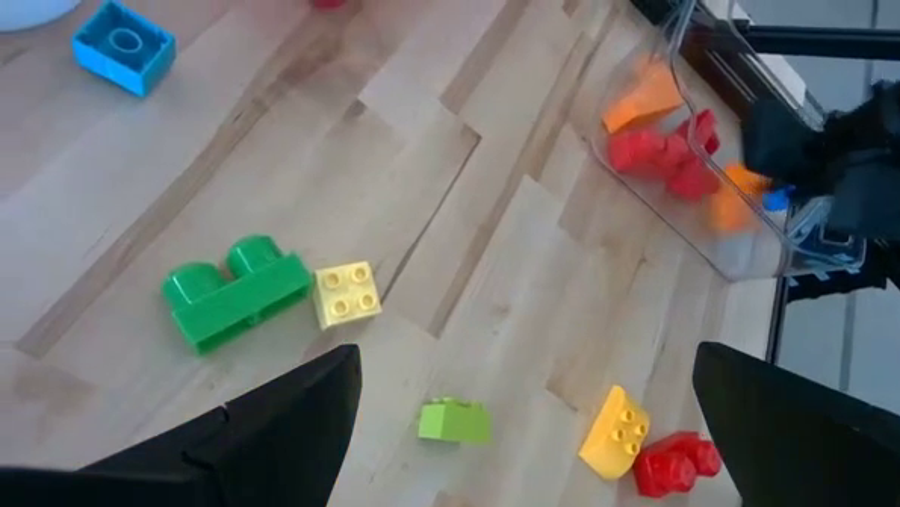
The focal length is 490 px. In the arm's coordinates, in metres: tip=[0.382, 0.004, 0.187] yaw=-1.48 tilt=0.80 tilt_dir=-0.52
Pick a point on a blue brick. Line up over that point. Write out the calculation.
Blue brick: at (126, 47)
Going straight down, the gripper lands at: (329, 397)
Gap right in the picture: about -0.122 m
Gap up in the picture: about 0.172 m
Picture right, in the arm's axes = (cos(yaw), sin(yaw)) = (cos(-1.48), sin(-1.48)) = (0.091, -0.996)
Picture up, in the arm's axes = (-sin(yaw), cos(yaw)) = (0.996, 0.091)
Move = gap right * picture right + gap up * picture up = -0.122 * (0.091, -0.996) + 0.172 * (0.996, 0.091) = (0.160, 0.137) m
Target = tip + move = (0.382, 0.004) + (0.160, 0.137) = (0.542, 0.141) m
Distance to move = sqrt(0.160^2 + 0.137^2) = 0.211 m
Lined up before the move (within 0.02 m)? 0.211 >= 0.02, so no
